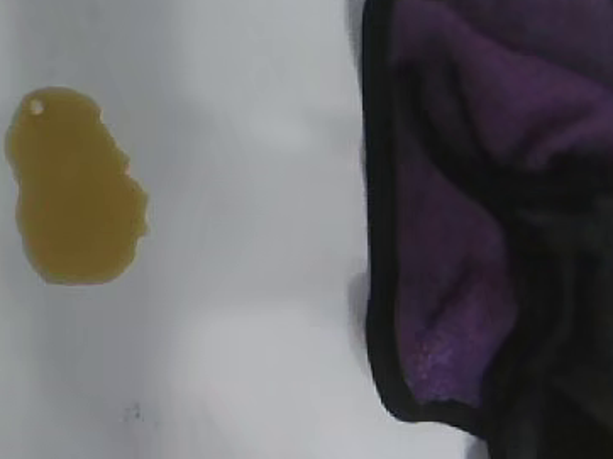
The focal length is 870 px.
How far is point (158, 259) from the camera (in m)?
0.302
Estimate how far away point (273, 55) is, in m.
0.290
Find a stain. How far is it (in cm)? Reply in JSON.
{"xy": [82, 210], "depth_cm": 31.0}
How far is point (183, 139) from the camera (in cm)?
29.9
